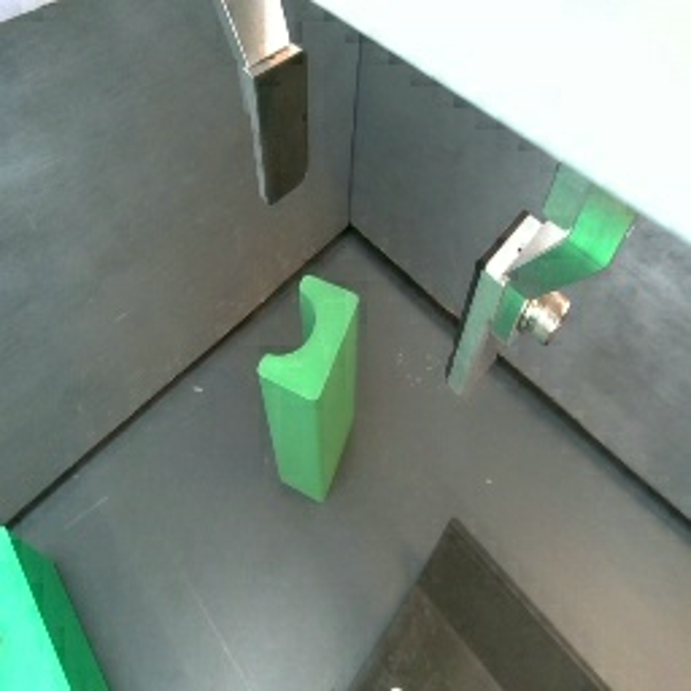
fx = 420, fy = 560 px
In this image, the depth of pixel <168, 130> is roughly 0.321 meters.
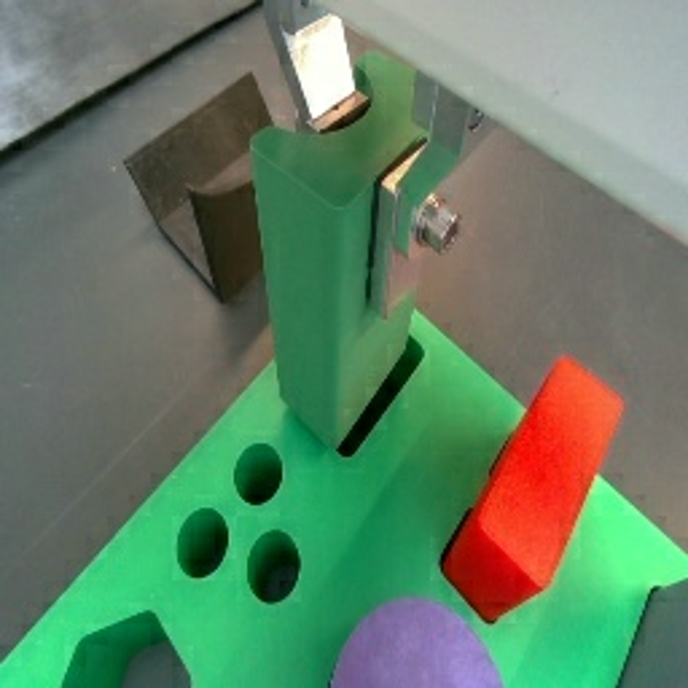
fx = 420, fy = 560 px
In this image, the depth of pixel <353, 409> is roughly 0.184 meters.
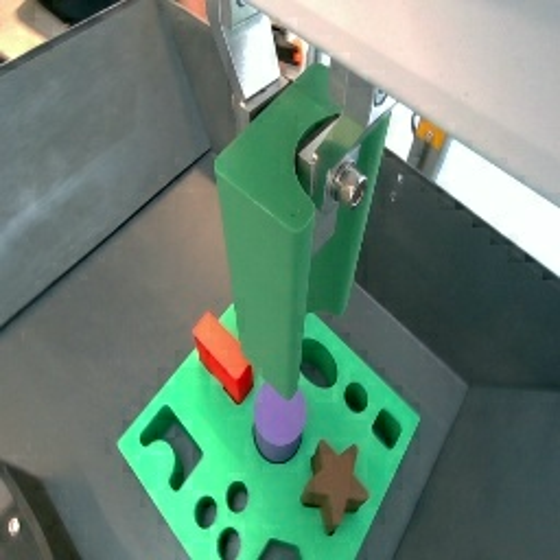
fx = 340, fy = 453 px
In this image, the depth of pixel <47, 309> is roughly 0.470 meters.
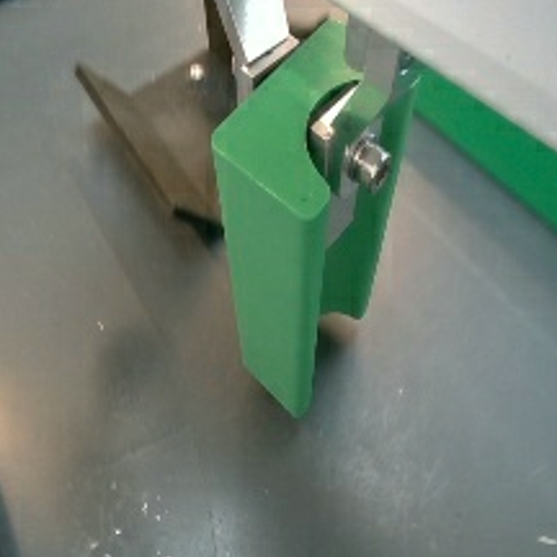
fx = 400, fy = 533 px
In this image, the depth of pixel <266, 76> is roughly 0.130 meters.
